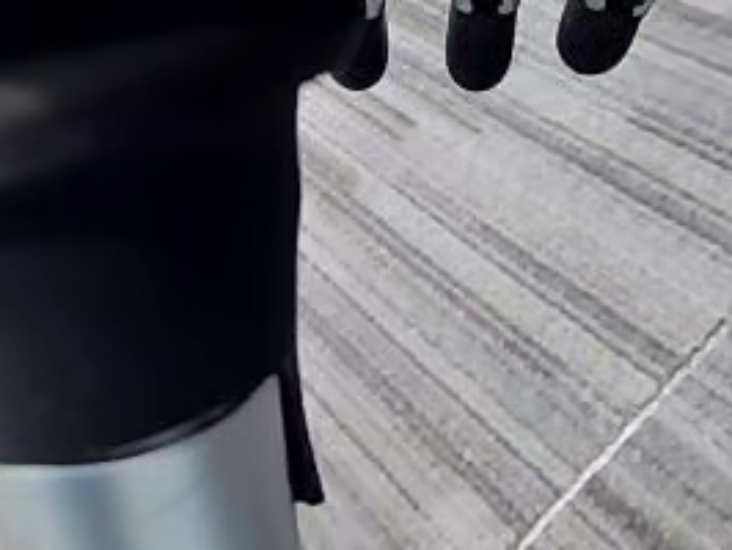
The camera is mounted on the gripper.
Q1. Has the surface at column 730, row 45 got more than 300 mm of space between it and the camera?
a: Yes
b: No
A1. a

Q2. Compare the depth of the surface at column 571, row 155 and the surface at column 537, row 452; which is closer to the camera?
a: the surface at column 537, row 452
b: the surface at column 571, row 155
A2. a

Q3. Of the surface at column 601, row 182 and the surface at column 595, row 37, which one is farther from the camera?
a: the surface at column 601, row 182
b: the surface at column 595, row 37
A3. a

Q4. Quick check: how far is the surface at column 243, row 474 from the surface at column 537, row 452?
a: 1413 mm
b: 777 mm
c: 2569 mm
d: 428 mm
A4. d

Q5. between the surface at column 394, row 367 and the surface at column 243, row 474 which is further from camera
a: the surface at column 394, row 367
b: the surface at column 243, row 474
A5. a

Q6. How far off is the surface at column 601, row 182 from the surface at column 730, row 45?
a: 259 mm
b: 120 mm
A6. b

Q7. Please estimate how far the surface at column 394, row 367 lies from the surface at column 571, row 155.
a: 184 mm
b: 372 mm
A7. a

